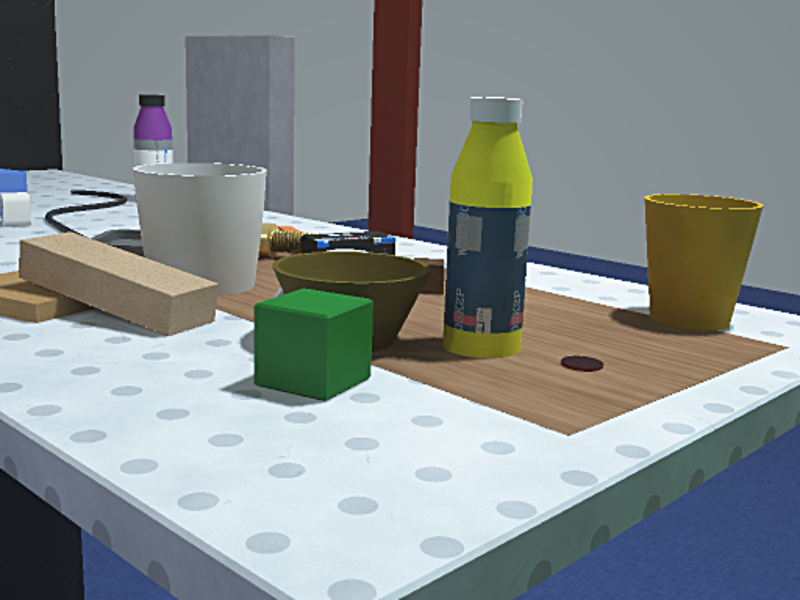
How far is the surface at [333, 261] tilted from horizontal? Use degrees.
approx. 66°
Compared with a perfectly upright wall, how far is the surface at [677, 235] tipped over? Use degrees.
approx. 8°
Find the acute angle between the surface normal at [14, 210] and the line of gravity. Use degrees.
approx. 90°
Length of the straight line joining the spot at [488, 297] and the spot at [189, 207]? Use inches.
approx. 9.2 in
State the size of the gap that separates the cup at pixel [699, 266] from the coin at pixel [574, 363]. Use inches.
approx. 4.4 in
